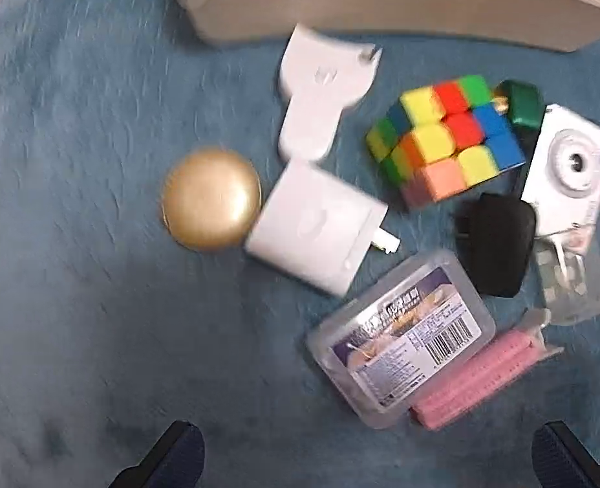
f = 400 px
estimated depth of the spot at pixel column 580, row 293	21.4 centimeters.
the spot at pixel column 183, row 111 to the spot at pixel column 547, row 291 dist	24.0 centimeters.
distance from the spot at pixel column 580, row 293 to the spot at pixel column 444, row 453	14.0 centimeters.
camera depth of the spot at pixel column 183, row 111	20.6 centimeters.
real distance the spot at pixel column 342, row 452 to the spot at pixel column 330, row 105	19.0 centimeters.
